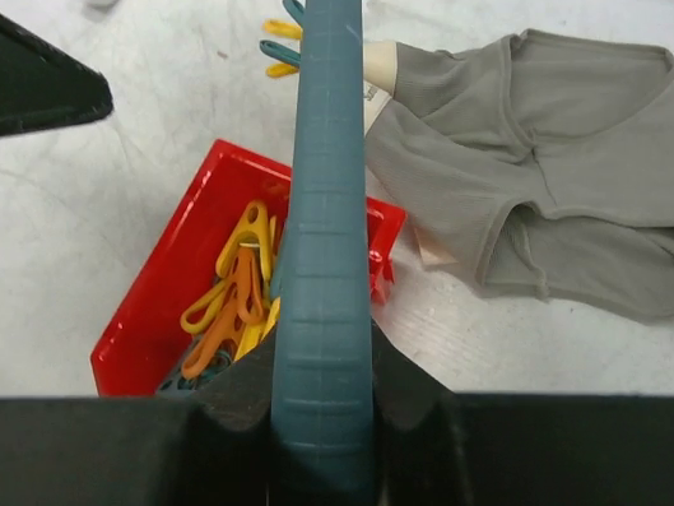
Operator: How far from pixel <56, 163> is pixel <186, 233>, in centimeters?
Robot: around 19.4 cm
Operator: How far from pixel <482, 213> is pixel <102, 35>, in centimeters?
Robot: around 36.0 cm
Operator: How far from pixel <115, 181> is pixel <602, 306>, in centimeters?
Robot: around 35.5 cm
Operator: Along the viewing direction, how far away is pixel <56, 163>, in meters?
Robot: around 0.401 m
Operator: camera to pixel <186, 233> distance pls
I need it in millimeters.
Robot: around 285 mm
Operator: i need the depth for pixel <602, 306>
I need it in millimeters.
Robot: around 306 mm
